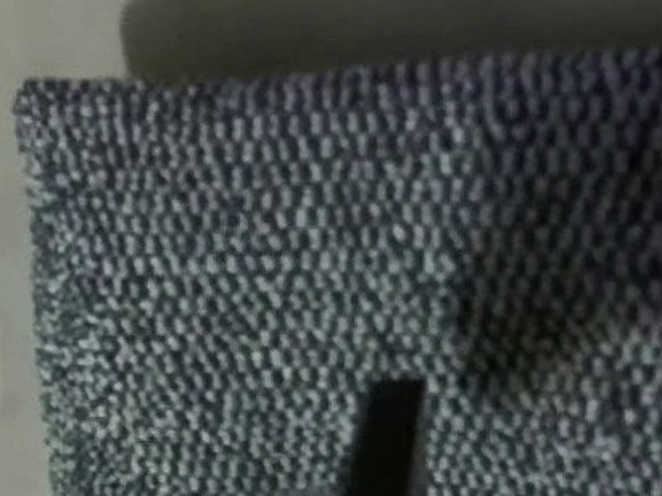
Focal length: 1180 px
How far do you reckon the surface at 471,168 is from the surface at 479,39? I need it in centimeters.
~2.8 cm

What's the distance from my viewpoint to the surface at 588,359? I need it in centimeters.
~17.2 cm

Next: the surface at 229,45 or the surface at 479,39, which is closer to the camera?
the surface at 479,39

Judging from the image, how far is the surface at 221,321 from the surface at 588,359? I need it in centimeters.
~7.2 cm

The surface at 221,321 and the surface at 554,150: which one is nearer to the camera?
the surface at 554,150

